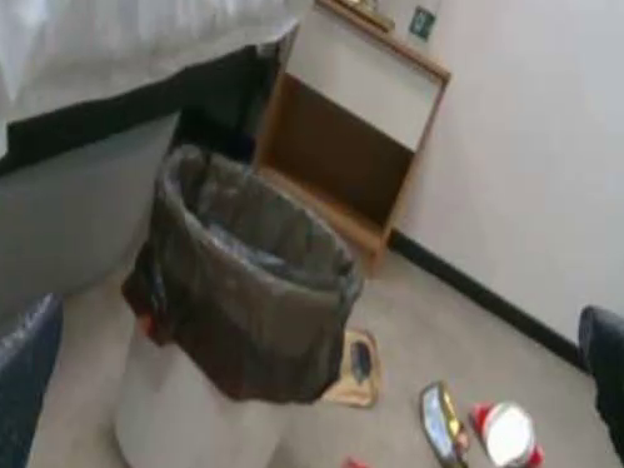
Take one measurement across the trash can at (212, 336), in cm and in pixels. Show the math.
Actual size ~ 23.2 cm
Edges: (134, 311), (336, 376)
Apparent size = sqrt((336 - 134)**2 + (376 - 311)**2) = 212 px
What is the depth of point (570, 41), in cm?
162.1
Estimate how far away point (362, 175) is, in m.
1.756
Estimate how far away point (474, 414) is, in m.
1.233
